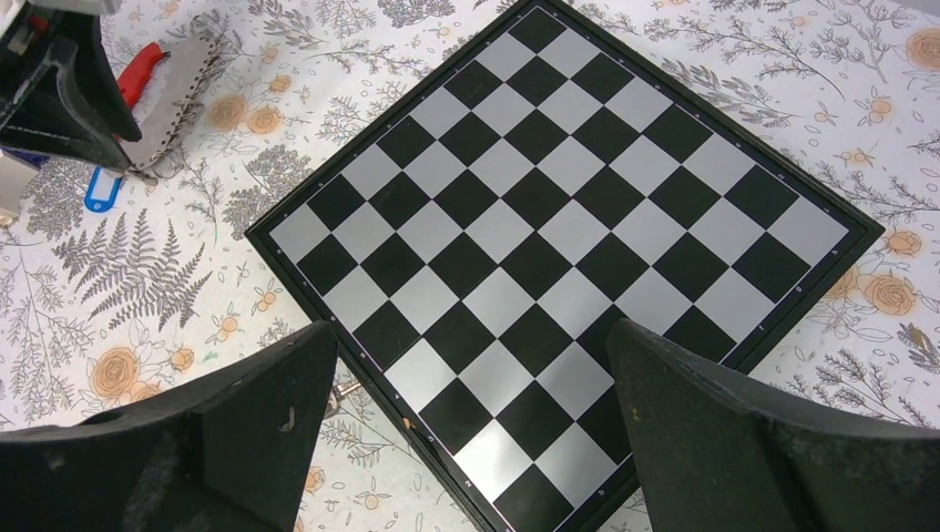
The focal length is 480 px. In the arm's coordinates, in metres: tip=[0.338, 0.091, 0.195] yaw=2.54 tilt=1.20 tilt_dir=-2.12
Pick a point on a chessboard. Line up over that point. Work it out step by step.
Chessboard: at (553, 202)
Spot straight below the gripper: (510, 383)
Offset right in the image: about 0.032 m
Offset up in the image: about 0.124 m
Image right, in the arm's axes = (cos(yaw), sin(yaw)) = (cos(2.54), sin(2.54)) = (-0.824, 0.566)
Image up, in the arm's axes = (-sin(yaw), cos(yaw)) = (-0.566, -0.824)
Move = offset right * image right + offset up * image up = 0.032 * (-0.824, 0.566) + 0.124 * (-0.566, -0.824) = (-0.097, -0.084) m
Goal = tip + move = (0.338, 0.091) + (-0.097, -0.084) = (0.241, 0.007) m
Distance to move = sqrt((-0.097)^2 + (-0.084)^2) = 0.128 m
Lined up before the move (within 0.02 m)? 0.128 >= 0.02, so no
